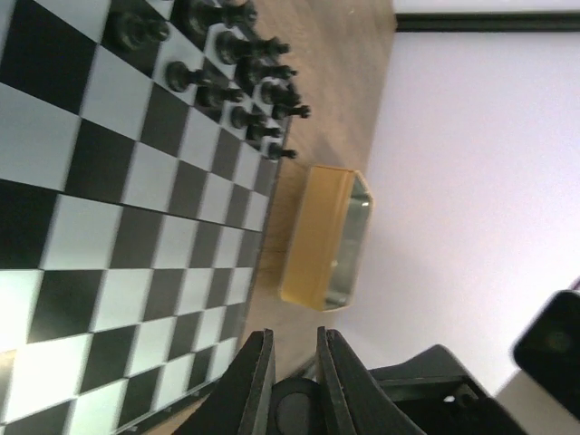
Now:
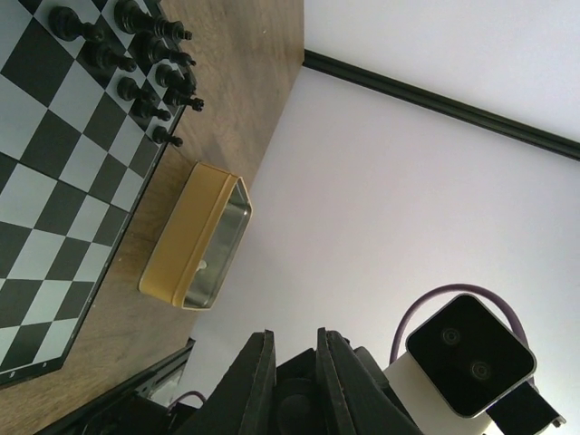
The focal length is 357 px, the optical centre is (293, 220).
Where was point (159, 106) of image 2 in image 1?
[269, 125]
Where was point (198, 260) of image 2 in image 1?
[331, 261]
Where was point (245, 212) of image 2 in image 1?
[364, 203]
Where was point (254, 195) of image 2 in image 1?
[371, 183]
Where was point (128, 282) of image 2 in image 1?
[270, 294]
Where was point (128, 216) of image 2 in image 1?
[260, 235]
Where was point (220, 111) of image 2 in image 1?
[323, 108]
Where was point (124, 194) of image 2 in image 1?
[254, 216]
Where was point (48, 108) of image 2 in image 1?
[178, 158]
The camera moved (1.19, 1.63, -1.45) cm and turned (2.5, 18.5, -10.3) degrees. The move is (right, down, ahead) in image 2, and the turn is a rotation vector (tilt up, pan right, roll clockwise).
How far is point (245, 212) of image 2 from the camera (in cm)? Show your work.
Match in image 1: (364, 203)
Lens distortion: small
Corrected for the turn = (364, 203) rotated by (-2.5, -18.5, 10.3) degrees = (249, 221)
Disparity in y = 221 - 212 = 9 px, too small to triangulate
Estimated depth ≈ 61.9 cm
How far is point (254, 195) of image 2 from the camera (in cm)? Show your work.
Match in image 1: (371, 183)
Lens distortion: small
Corrected for the turn = (371, 183) rotated by (-2.5, -18.5, 10.3) degrees = (259, 203)
Disparity in y = 203 - 195 = 8 px, too small to triangulate
Estimated depth ≈ 84.2 cm
